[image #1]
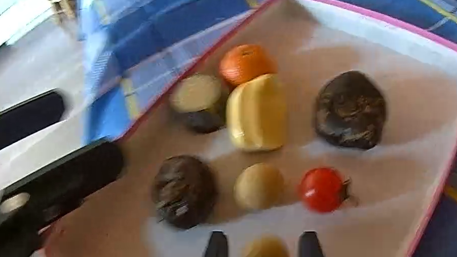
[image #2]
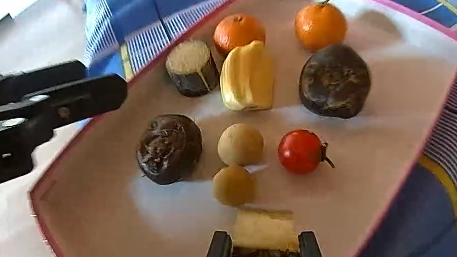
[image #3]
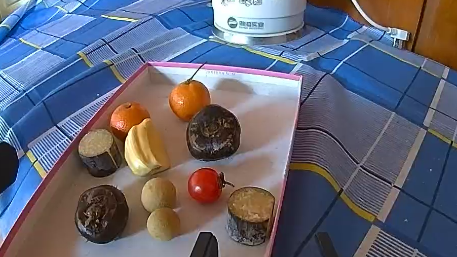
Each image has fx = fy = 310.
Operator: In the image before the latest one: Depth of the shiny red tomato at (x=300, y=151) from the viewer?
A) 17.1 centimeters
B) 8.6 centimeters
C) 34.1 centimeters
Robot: A
